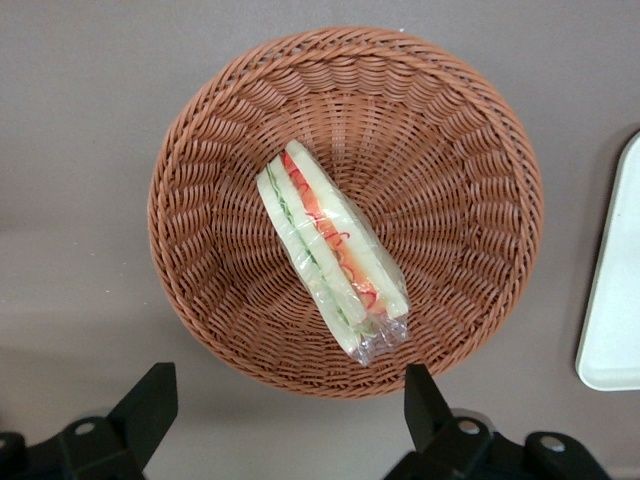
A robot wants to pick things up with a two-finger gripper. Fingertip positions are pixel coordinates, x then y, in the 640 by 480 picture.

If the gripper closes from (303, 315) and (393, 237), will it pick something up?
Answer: Yes

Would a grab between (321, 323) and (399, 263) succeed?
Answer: Yes

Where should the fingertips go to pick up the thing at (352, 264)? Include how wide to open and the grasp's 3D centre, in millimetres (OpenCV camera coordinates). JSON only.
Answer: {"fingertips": [[312, 310], [381, 243]], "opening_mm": 65, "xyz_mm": [15, 21, 249]}

